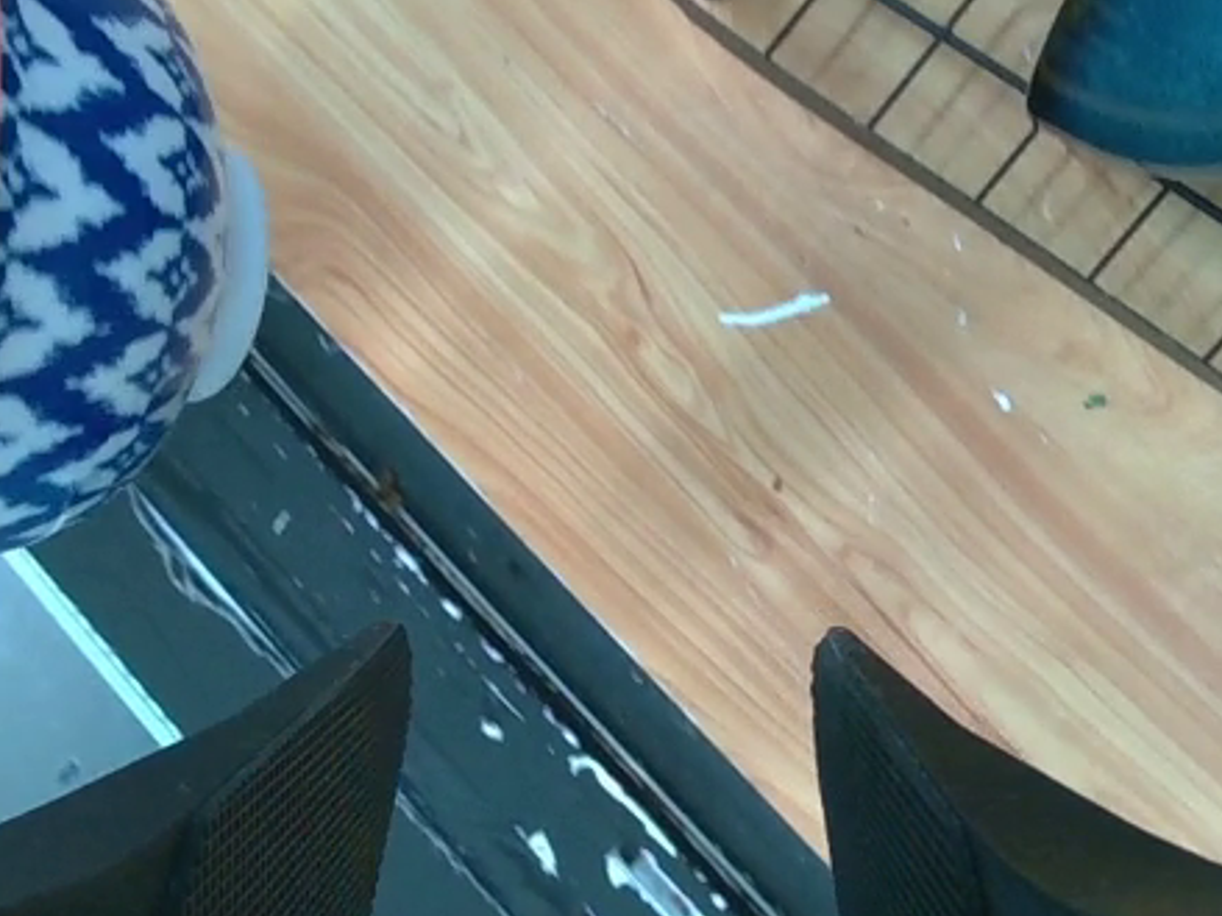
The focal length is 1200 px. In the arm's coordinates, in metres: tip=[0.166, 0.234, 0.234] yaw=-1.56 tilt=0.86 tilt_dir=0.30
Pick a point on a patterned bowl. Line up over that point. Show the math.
Patterned bowl: pixel (4, 235)
Going straight down, the gripper lands at: (869, 522)
Error right in the image ~ -0.069 m
Error up in the image ~ 0.052 m
Image right, in the arm's axes = (cos(yaw), sin(yaw)) = (cos(-1.56), sin(-1.56)) = (0.011, -1.000)
Image up, in the arm's axes = (-sin(yaw), cos(yaw)) = (1.000, 0.011)
Move = error right * image right + error up * image up = -0.069 * (0.011, -1.000) + 0.052 * (1.000, 0.011) = (0.051, 0.070) m
Target = tip + move = (0.166, 0.234) + (0.051, 0.070) = (0.217, 0.304) m
Length of the move = sqrt(0.051**2 + 0.070**2) = 0.087 m
Already lined up (within 0.02 m)? 0.087 >= 0.02, so no
